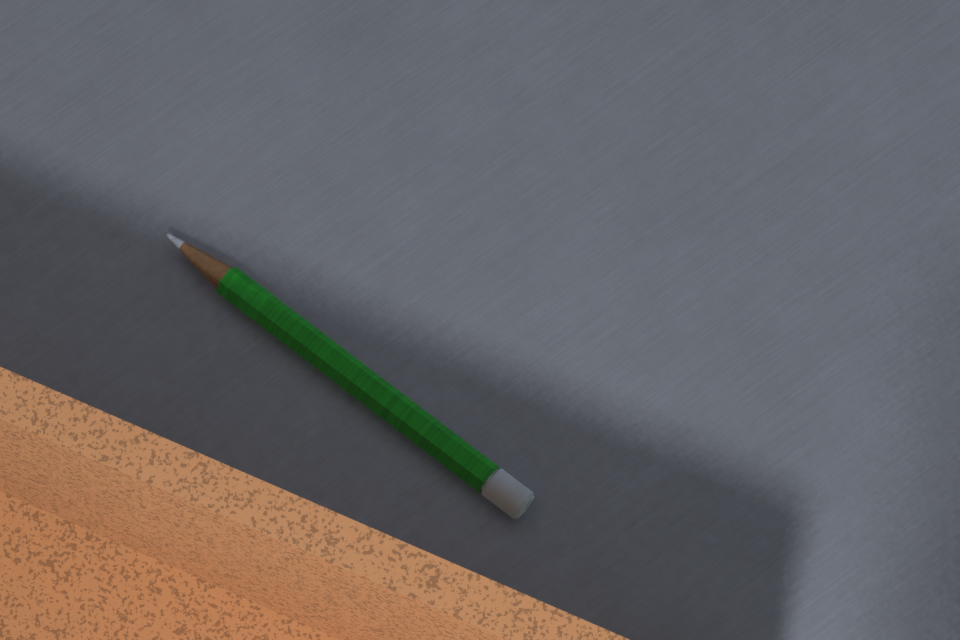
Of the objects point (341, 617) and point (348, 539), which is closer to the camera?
point (348, 539)

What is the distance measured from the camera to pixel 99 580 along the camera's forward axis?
45.35 inches

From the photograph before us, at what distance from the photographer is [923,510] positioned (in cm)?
115.8

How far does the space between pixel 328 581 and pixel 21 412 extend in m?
0.097

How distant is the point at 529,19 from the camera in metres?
1.202

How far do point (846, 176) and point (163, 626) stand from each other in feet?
0.824

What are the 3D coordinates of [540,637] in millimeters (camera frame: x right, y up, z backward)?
(16, -85, -1027)

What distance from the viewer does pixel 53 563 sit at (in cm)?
115.3

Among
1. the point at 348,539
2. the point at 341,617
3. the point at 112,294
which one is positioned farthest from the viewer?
the point at 112,294

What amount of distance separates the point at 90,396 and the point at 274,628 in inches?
3.64

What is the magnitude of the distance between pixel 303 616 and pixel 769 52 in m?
0.231

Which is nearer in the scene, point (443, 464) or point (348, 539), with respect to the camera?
point (348, 539)

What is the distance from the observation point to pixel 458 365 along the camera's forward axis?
3.844 ft

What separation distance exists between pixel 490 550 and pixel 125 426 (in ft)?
0.509

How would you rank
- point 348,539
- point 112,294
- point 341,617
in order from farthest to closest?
point 112,294 → point 341,617 → point 348,539

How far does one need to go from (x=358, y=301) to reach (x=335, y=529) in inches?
6.10

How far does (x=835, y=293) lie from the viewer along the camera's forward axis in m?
1.177

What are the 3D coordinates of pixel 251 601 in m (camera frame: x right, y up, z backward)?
(-0.068, -0.084, -1.150)

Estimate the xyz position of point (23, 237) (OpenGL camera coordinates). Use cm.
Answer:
(-14.1, 2.5, -118.4)

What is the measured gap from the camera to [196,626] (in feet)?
3.766

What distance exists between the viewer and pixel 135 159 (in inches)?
46.88

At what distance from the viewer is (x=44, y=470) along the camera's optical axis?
1092 mm

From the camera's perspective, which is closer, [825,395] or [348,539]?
[348,539]
